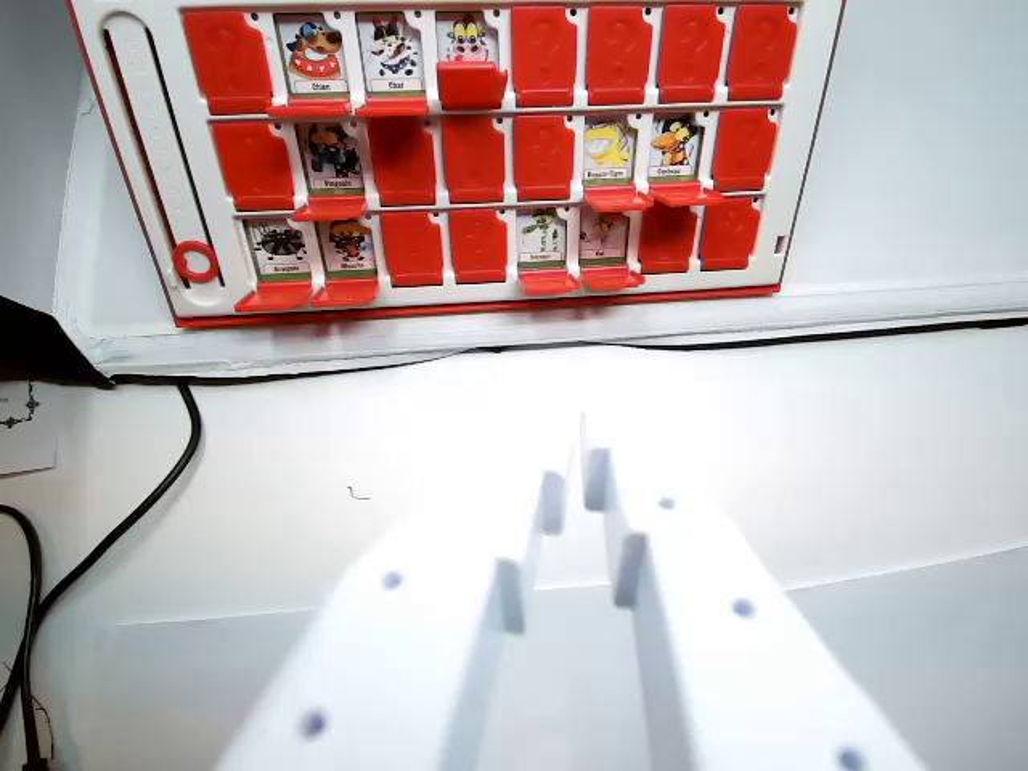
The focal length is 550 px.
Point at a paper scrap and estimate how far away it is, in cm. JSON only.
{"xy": [18, 428], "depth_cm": 27.6}
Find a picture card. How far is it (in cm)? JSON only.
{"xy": [349, 244], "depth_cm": 27.4}
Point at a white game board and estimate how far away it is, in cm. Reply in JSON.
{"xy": [787, 158], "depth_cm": 26.8}
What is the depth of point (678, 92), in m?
0.250
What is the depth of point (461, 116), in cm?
24.5
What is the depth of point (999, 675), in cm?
25.9
